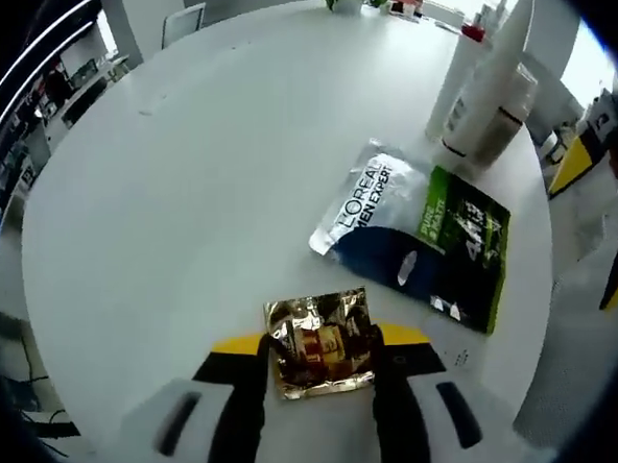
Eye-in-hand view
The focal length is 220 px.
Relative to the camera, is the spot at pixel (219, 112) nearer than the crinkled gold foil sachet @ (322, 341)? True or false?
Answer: False.
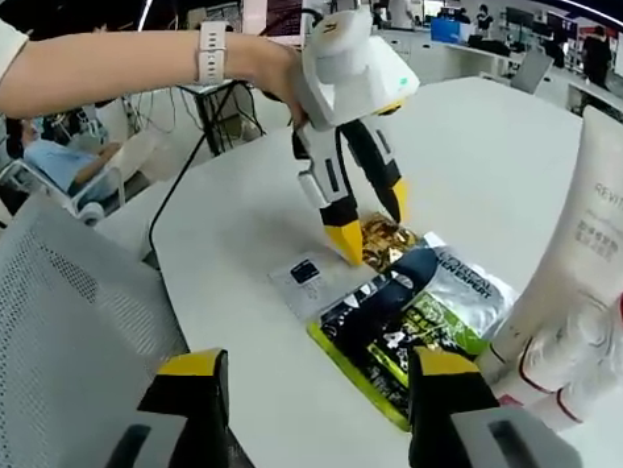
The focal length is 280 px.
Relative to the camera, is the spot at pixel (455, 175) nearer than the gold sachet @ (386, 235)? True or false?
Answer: False.
